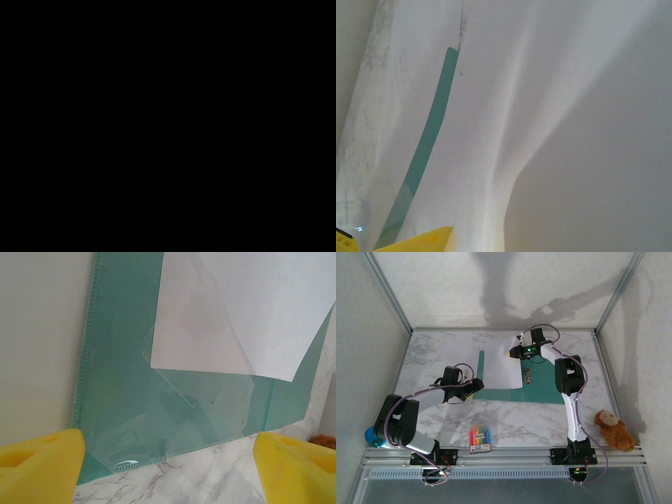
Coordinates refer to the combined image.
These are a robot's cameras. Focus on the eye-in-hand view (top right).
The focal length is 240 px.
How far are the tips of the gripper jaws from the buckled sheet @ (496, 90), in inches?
Approx. 4 in.
